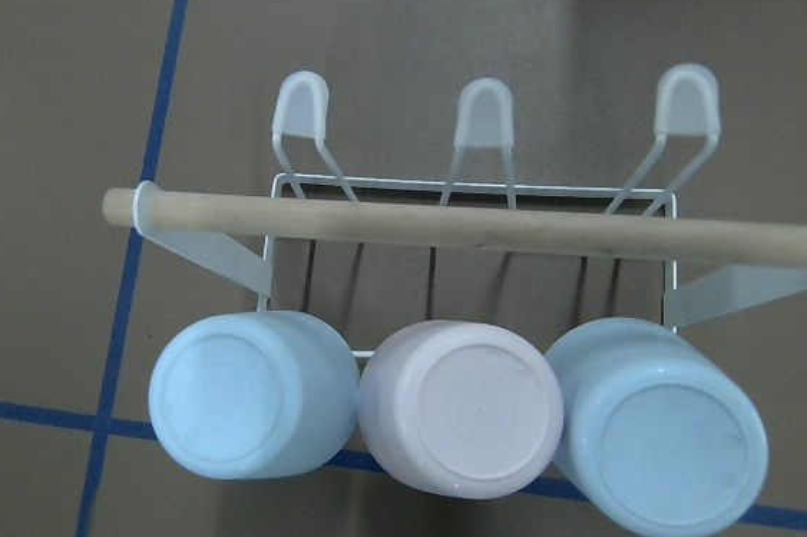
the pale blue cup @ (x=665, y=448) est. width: 58 mm
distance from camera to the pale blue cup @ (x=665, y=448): 205 mm
